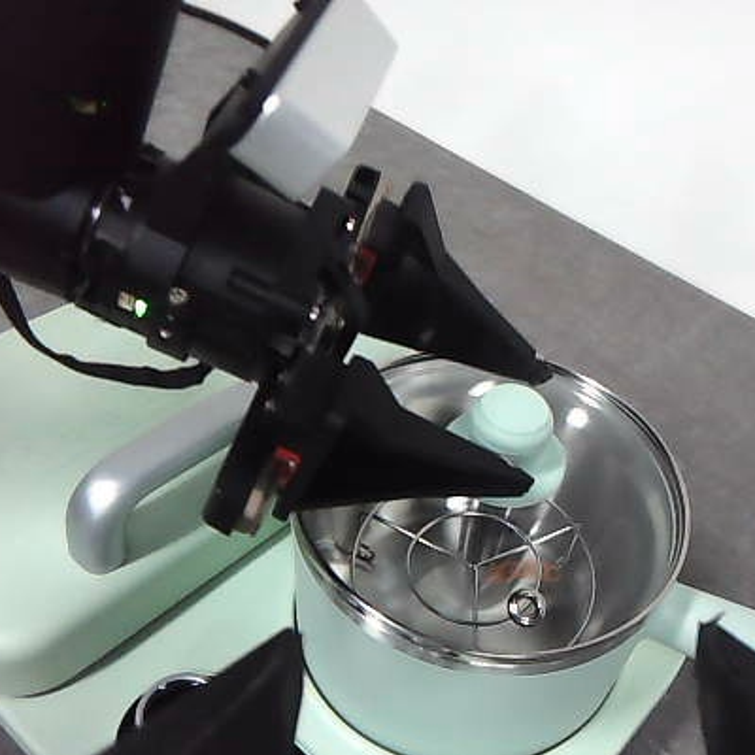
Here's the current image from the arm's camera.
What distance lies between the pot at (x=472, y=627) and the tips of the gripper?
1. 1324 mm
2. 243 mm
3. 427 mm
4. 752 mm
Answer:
2. 243 mm
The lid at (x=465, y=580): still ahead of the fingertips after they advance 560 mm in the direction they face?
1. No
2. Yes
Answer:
1. No
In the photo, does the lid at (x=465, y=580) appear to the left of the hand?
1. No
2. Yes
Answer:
2. Yes
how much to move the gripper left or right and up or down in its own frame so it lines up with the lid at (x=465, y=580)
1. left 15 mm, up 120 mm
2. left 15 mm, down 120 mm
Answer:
2. left 15 mm, down 120 mm
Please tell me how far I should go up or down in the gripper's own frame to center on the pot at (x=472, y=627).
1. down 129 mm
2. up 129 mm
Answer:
1. down 129 mm
